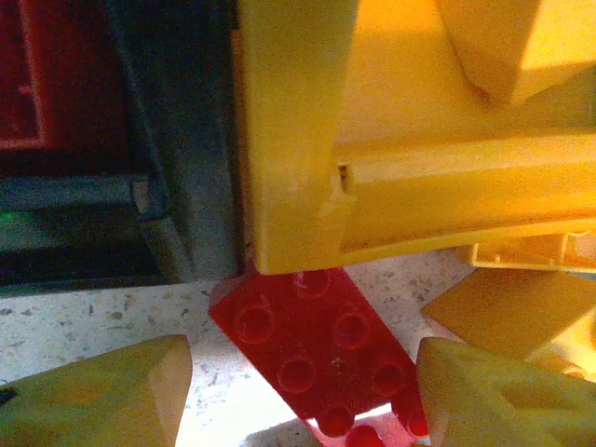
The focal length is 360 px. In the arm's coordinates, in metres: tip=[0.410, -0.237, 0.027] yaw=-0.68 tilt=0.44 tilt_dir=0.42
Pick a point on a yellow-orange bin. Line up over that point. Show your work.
Yellow-orange bin: at (289, 140)
Spot straight below the gripper: (302, 356)
Offset right in the image ≈ -0.011 m
Offset up in the image ≈ 0.047 m
Image right, in the arm's axes = (cos(yaw), sin(yaw)) = (cos(-0.68), sin(-0.68)) = (0.778, -0.629)
Image up, in the arm's axes = (-sin(yaw), cos(yaw)) = (0.629, 0.778)
Move = offset right * image right + offset up * image up = -0.011 * (0.778, -0.629) + 0.047 * (0.629, 0.778) = (0.021, 0.043) m
New position = tip + move = (0.410, -0.237) + (0.021, 0.043) = (0.431, -0.194) m
Distance to move = sqrt(0.021^2 + 0.043^2) = 0.048 m
Lined up before moving (within 0.02 m)? 0.048 >= 0.02, so no
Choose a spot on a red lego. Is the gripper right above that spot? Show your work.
Red lego: at (317, 345)
Spot straight below the gripper: (302, 356)
Offset right in the image ≈ 0.003 m
Offset up in the image ≈ 0.005 m
Image right, in the arm's axes = (cos(yaw), sin(yaw)) = (cos(-0.68), sin(-0.68)) = (0.778, -0.629)
Image up, in the arm's axes = (-sin(yaw), cos(yaw)) = (0.629, 0.778)
Move = offset right * image right + offset up * image up = 0.003 * (0.778, -0.629) + 0.005 * (0.629, 0.778) = (0.005, 0.002) m
New position = tip + move = (0.410, -0.237) + (0.005, 0.002) = (0.415, -0.235) m
Distance to move = sqrt(0.005^2 + 0.002^2) = 0.005 m
Lined up (within 0.02 m)? 0.005 < 0.02, so yes
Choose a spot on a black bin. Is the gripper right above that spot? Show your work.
Black bin: at (74, 140)
Spot straight below the gripper: (302, 356)
Offset right in the image ≈ -0.042 m
Offset up in the image ≈ 0.050 m
Image right, in the arm's axes = (cos(yaw), sin(yaw)) = (cos(-0.68), sin(-0.68)) = (0.778, -0.629)
Image up, in the arm's axes = (-sin(yaw), cos(yaw)) = (0.629, 0.778)
Move = offset right * image right + offset up * image up = -0.042 * (0.778, -0.629) + 0.050 * (0.629, 0.778) = (-0.001, 0.065) m
New position = tip + move = (0.410, -0.237) + (-0.001, 0.065) = (0.409, -0.172) m
Distance to move = sqrt((-0.001)^2 + 0.065^2) = 0.065 m
Lined up (within 0.02 m)? 0.065 >= 0.02, so no
